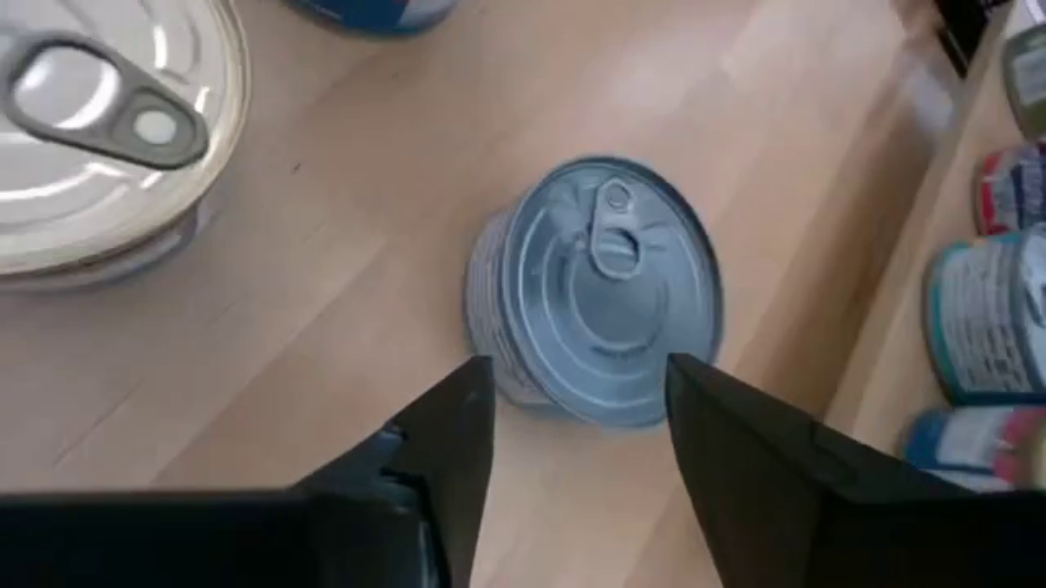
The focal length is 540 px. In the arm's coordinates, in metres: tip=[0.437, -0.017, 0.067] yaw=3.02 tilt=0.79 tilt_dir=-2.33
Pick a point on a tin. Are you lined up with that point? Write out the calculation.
Tin: at (605, 278)
Spot straight below the gripper: (442, 398)
Gap right in the picture: about 0.038 m
Gap up in the picture: about 0.037 m
Picture right, in the arm's axes = (cos(yaw), sin(yaw)) = (cos(3.02), sin(3.02)) = (-0.993, 0.121)
Picture up, in the arm's axes = (-sin(yaw), cos(yaw)) = (-0.121, -0.993)
Move = gap right * picture right + gap up * picture up = 0.038 * (-0.993, 0.121) + 0.037 * (-0.121, -0.993) = (-0.042, -0.032) m
Goal = tip + move = (0.437, -0.017) + (-0.042, -0.032) = (0.395, -0.049) m
Length of the move = sqrt((-0.042)^2 + (-0.032)^2) = 0.053 m
Lined up (within 0.02 m)? 0.053 >= 0.02, so no
